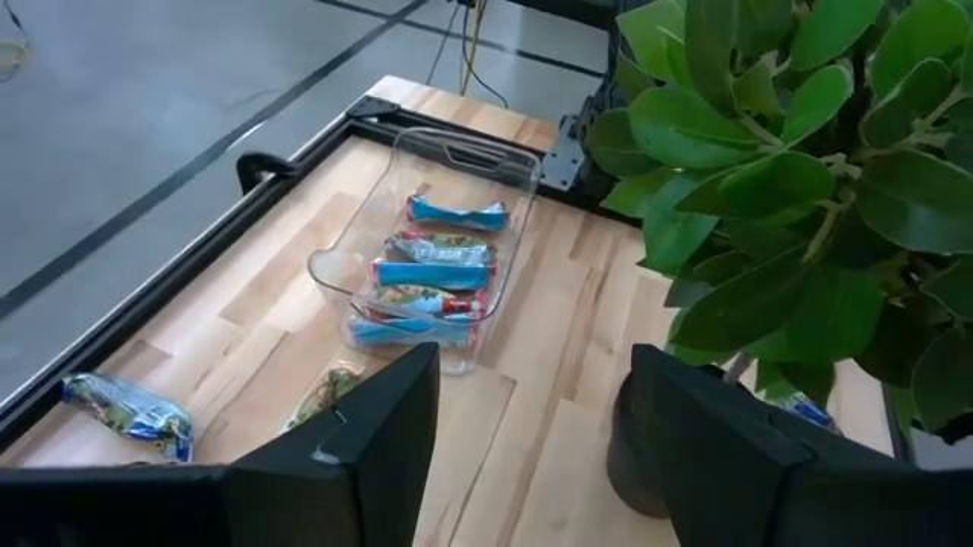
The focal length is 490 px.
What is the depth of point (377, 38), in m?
2.776
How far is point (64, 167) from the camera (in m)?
1.877
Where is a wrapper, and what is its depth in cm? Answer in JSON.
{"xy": [133, 411], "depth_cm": 40.6}
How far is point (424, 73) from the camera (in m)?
2.575
